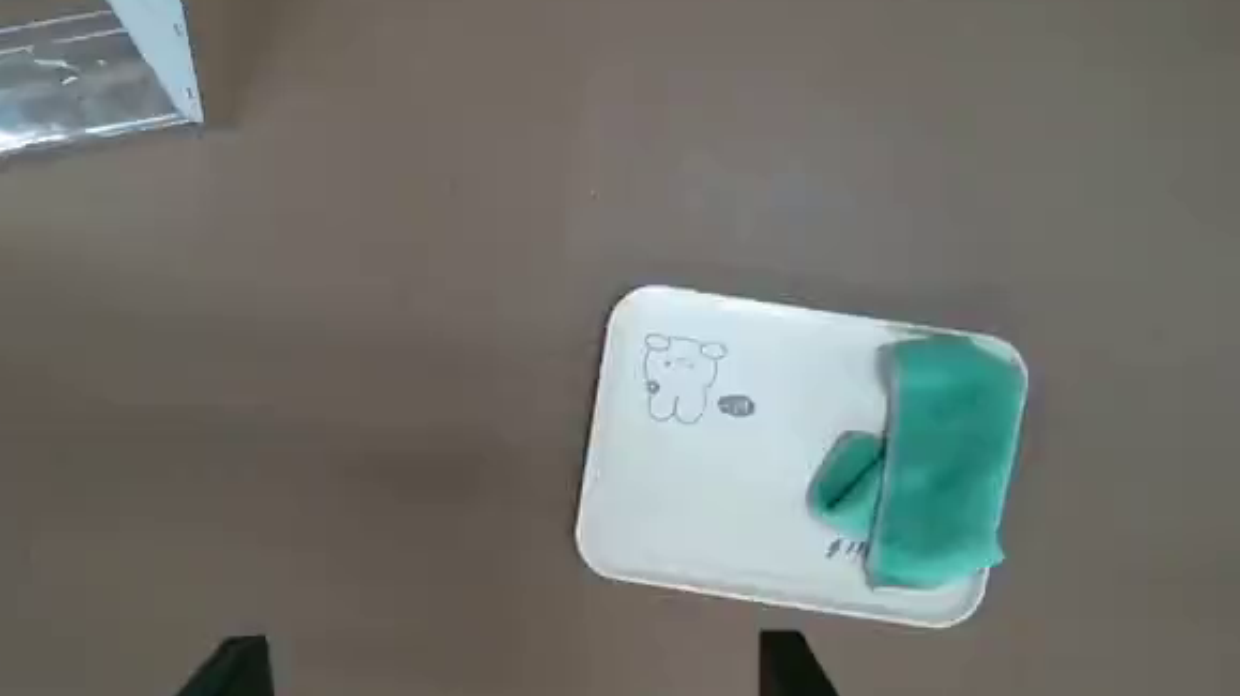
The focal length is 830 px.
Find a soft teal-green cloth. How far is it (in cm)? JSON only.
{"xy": [919, 489], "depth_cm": 58.5}
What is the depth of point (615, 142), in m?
0.60
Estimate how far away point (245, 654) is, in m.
0.13
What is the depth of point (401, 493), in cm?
62.6
